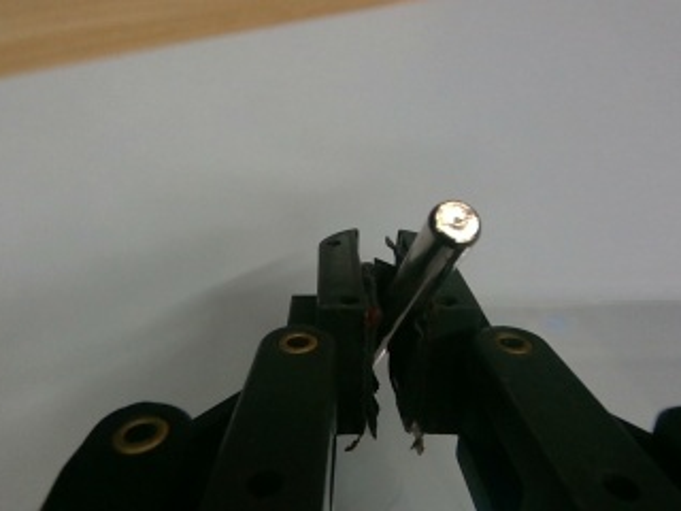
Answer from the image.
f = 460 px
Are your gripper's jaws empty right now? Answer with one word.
No
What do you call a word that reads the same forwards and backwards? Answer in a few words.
A palindrome
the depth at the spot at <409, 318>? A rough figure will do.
85 millimeters.
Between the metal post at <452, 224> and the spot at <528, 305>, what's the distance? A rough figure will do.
101 millimeters.
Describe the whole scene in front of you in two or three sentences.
My dark gripper fingers, with brass-coloured rings at their joints, are holding a shiny metal cylinder at a tilt. Behind them is a plain, pale grey surface with soft shadows. A strip of light brown, wood-like material crosses the top left corner.
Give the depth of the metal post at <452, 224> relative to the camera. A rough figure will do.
65 millimeters.
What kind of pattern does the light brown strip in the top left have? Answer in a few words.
A wood-grain look
